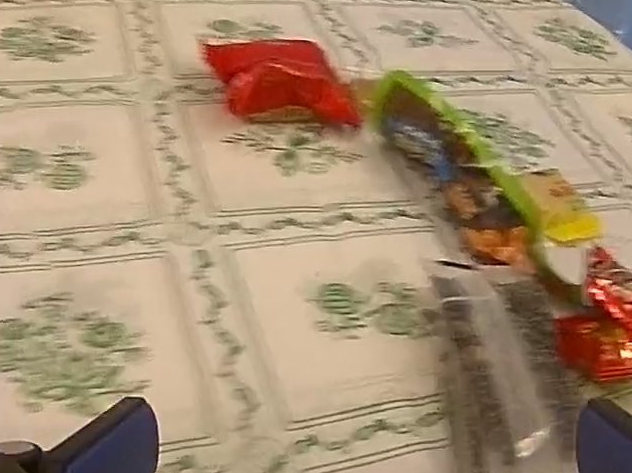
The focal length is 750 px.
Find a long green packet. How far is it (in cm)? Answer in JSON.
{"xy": [457, 157], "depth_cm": 27.3}
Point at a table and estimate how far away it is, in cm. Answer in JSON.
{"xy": [37, 196], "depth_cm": 24.7}
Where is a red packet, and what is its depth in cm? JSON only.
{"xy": [283, 80], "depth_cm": 29.6}
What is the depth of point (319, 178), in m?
0.289
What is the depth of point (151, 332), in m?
0.216
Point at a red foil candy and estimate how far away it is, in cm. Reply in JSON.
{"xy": [617, 332], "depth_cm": 23.2}
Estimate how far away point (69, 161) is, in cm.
26.4
